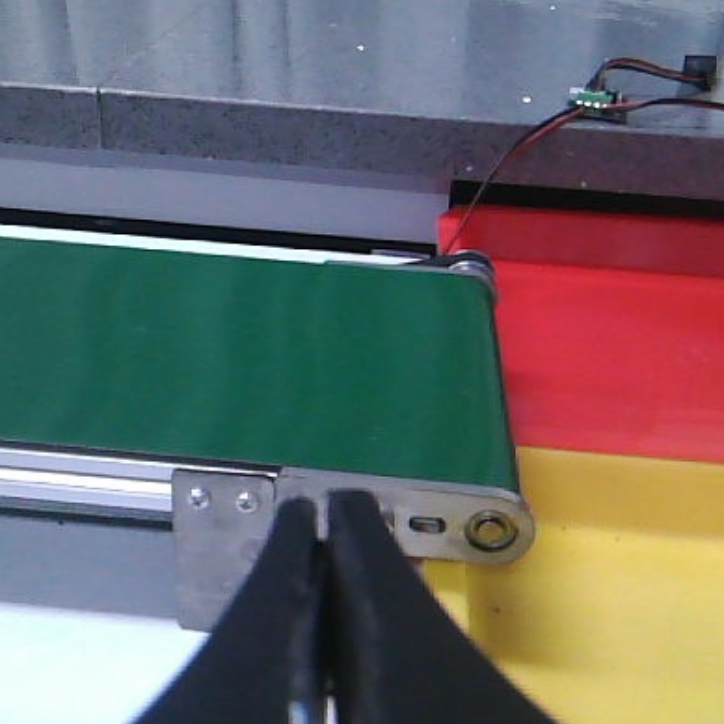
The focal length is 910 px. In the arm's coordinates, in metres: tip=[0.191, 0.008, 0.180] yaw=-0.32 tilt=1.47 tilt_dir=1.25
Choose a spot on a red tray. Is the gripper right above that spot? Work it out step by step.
Red tray: at (695, 350)
Where the gripper would land: below the image
Offset right in the image ≈ 0.203 m
Offset up in the image ≈ 0.353 m
Image right, in the arm's axes = (cos(yaw), sin(yaw)) = (cos(-0.32), sin(-0.32)) = (0.949, -0.315)
Image up, in the arm's axes = (-sin(yaw), cos(yaw)) = (0.315, 0.949)
Move = offset right × image right + offset up × image up = 0.203 × (0.949, -0.315) + 0.353 × (0.315, 0.949) = (0.304, 0.271) m
Goal = tip + move = (0.191, 0.008) + (0.304, 0.271) = (0.495, 0.279) m
Distance to move = √(0.304² + 0.271²) = 0.407 m
Lined up (within 0.02 m)? 0.407 ≥ 0.02, so no
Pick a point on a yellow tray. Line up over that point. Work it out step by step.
Yellow tray: at (695, 600)
Where the gripper would land: below the image
Offset right in the image ≈ 0.138 m
Offset up in the image ≈ 0.169 m
Image right, in the arm's axes = (cos(yaw), sin(yaw)) = (cos(-0.32), sin(-0.32)) = (0.949, -0.315)
Image up, in the arm's axes = (-sin(yaw), cos(yaw)) = (0.315, 0.949)
Move = offset right × image right + offset up × image up = 0.138 × (0.949, -0.315) + 0.169 × (0.315, 0.949) = (0.184, 0.117) m
Goal = tip + move = (0.191, 0.008) + (0.184, 0.117) = (0.375, 0.125) m
Distance to move = √(0.184² + 0.117²) = 0.218 m
Lined up to begin with (within 0.02 m)? 0.218 ≥ 0.02, so no
